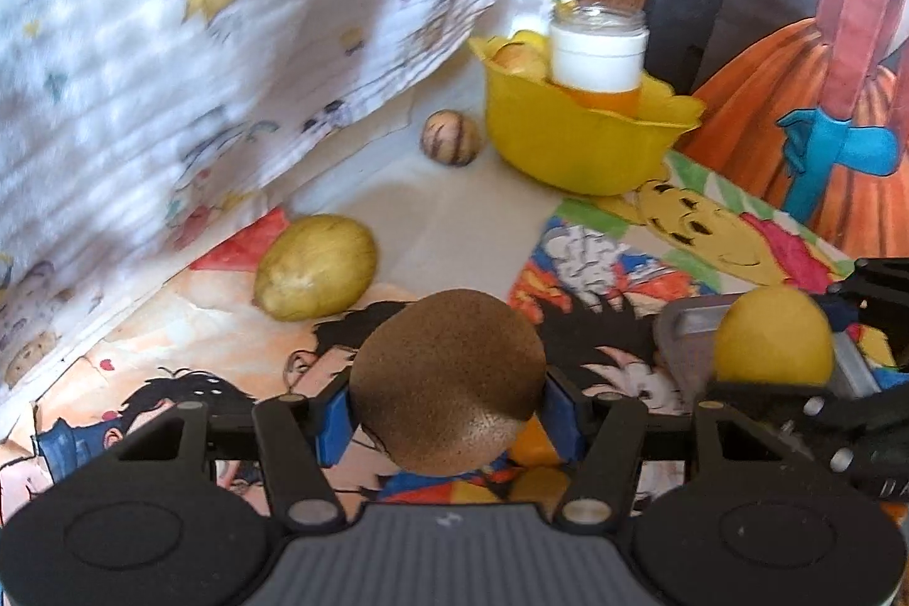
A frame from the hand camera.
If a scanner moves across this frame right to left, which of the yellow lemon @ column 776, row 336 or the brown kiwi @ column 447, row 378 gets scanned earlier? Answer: the yellow lemon
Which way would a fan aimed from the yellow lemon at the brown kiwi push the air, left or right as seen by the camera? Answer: left
